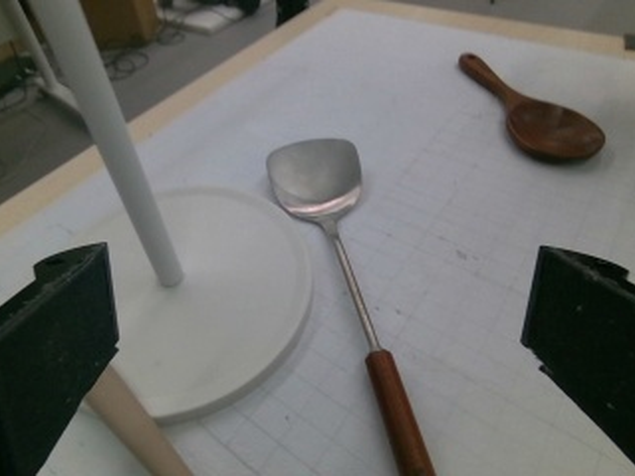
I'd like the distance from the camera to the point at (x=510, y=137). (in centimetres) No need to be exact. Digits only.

43

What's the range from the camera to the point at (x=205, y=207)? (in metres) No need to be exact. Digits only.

0.36

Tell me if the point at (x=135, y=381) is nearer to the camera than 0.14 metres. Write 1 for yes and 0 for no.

0

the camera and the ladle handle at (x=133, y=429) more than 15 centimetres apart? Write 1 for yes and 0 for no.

1

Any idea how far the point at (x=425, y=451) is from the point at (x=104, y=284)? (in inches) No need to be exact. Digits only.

8

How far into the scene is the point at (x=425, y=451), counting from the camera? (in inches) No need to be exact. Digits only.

9

